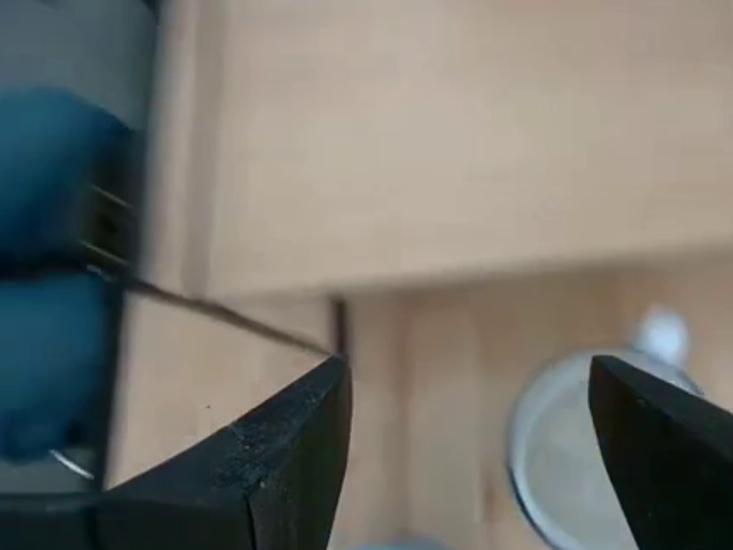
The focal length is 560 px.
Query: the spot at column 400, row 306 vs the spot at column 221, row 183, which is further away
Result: spot at column 400, row 306
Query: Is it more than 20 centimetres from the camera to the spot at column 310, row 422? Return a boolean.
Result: False
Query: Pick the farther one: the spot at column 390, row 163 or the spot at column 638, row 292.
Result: spot at column 638, row 292
